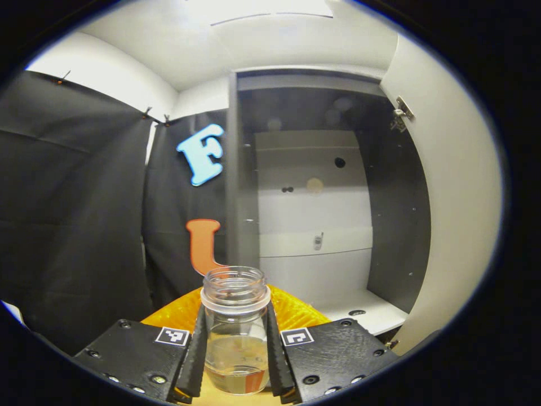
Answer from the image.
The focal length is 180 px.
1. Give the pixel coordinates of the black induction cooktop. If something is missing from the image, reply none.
none
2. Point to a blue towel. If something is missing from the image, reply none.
none
3. the depth at the white bottom shelf, in cm? If something is missing from the image, reply none.
30.4 cm.
4. Find the cabinet and give the pixel. If something is missing from the image, reply none.
(313, 225)
